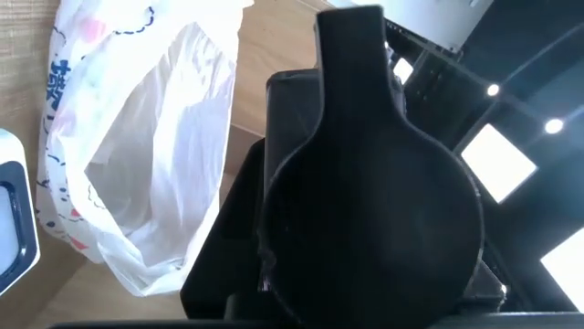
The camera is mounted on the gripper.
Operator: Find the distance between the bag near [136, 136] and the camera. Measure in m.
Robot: 0.397 m
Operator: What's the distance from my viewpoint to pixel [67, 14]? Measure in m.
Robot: 0.229 m
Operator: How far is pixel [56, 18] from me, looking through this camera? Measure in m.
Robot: 0.227 m
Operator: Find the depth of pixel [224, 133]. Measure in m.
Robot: 0.437 m
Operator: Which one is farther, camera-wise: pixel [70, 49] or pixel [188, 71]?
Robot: Pixel [188, 71]
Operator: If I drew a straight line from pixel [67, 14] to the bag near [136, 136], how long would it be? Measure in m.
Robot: 0.190 m
